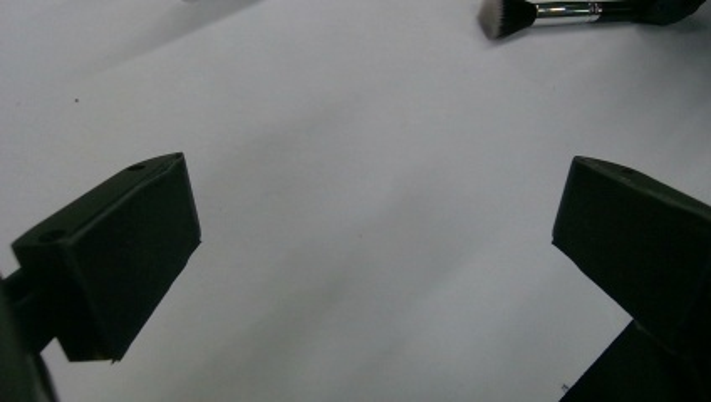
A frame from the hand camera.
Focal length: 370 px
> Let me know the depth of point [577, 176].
around 8 cm
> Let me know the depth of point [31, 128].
around 18 cm
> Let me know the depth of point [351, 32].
around 23 cm
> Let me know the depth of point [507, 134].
around 20 cm
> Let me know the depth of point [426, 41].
around 23 cm
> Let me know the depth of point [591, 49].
around 23 cm
